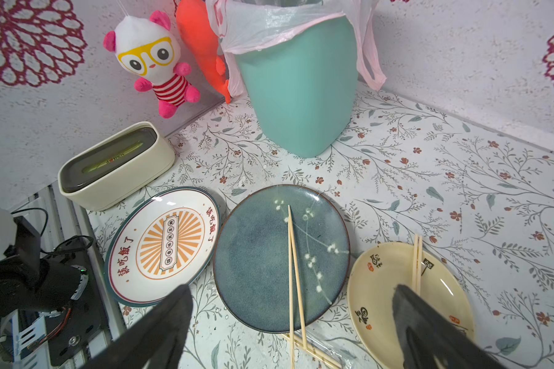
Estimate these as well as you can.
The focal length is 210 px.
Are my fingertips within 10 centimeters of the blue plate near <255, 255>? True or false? false
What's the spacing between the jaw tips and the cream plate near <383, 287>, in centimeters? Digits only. 26.0
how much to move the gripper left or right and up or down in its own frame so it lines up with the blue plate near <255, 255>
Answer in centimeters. 6.4 to the left and 16.7 down
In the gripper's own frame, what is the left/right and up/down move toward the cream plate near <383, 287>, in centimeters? 12.9 to the right and 17.5 down
